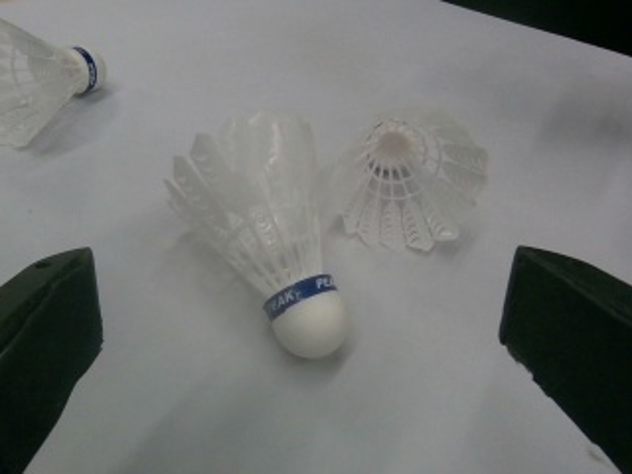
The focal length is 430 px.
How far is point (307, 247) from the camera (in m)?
0.148
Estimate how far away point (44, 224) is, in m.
0.185
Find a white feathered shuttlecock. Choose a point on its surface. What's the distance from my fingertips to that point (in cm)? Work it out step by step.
Where the fingertips would meet: pixel (291, 265), depth ≈ 11.4 cm
White feathered shuttlecock: pixel (409, 174), depth ≈ 22.1 cm
Ahead = object depth − fingertip depth = 22.1 − 11.4 = 10.7 cm
Right of the fingertips ≈ 7.0 cm
Down from the fingertips ≈ -4.0 cm
Total distance = √(ahead² + right² + down²) = √(10.7² + 7.0² + (-4.0)²) = 13.4 cm
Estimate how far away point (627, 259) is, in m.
0.205
